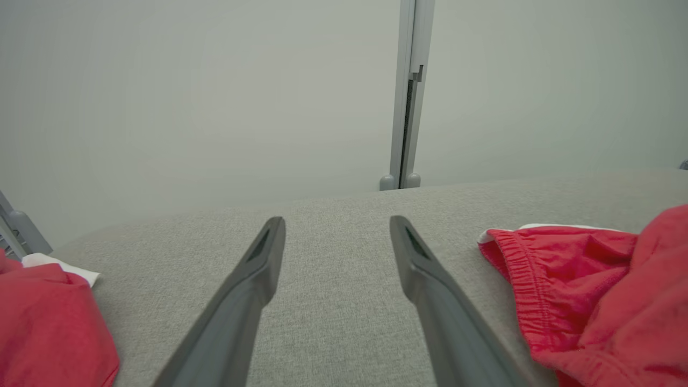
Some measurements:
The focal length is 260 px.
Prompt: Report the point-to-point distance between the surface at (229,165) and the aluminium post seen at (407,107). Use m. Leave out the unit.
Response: 0.459

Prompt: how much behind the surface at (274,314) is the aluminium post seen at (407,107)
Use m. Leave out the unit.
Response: 0.447

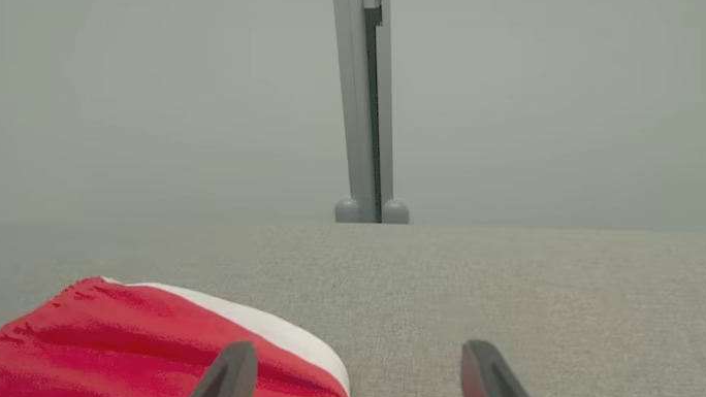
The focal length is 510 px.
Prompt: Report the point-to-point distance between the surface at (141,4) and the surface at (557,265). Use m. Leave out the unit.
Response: 0.626

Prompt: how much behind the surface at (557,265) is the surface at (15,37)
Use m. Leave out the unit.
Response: 0.405

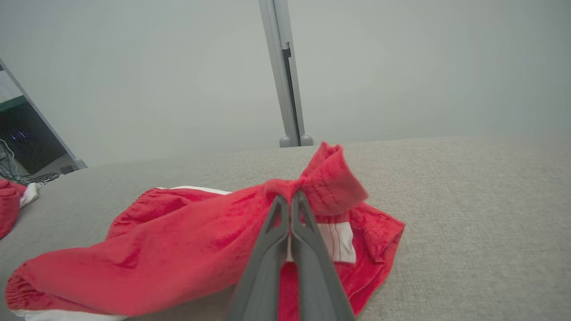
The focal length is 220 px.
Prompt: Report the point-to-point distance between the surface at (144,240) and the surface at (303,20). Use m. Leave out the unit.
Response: 0.584

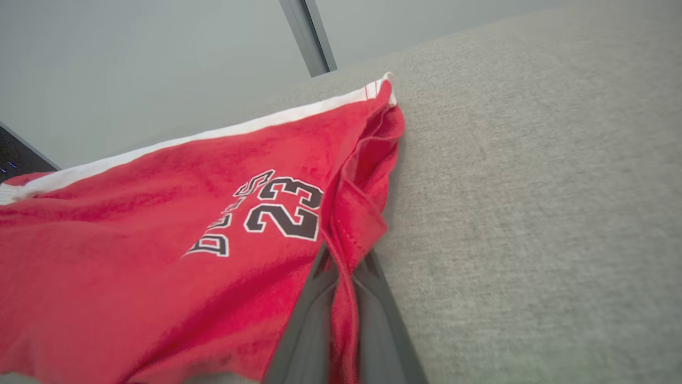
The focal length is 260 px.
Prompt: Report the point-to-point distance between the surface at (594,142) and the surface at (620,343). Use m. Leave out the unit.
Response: 0.082

